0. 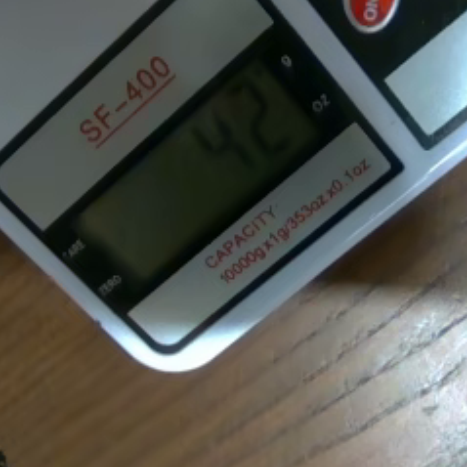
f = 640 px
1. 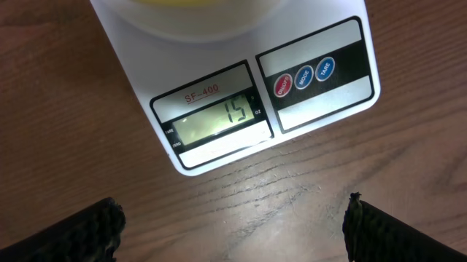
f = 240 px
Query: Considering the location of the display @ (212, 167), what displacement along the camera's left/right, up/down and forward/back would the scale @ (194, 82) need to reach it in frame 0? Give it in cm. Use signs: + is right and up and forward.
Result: (0.3, -1.6, 0.5)
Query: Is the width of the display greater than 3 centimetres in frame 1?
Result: No
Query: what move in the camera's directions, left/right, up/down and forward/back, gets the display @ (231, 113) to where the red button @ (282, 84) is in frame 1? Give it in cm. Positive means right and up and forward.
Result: (3.4, 1.8, -0.4)
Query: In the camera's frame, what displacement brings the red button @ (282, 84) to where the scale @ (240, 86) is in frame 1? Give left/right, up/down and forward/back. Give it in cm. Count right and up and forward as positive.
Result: (-2.7, -0.1, -0.1)
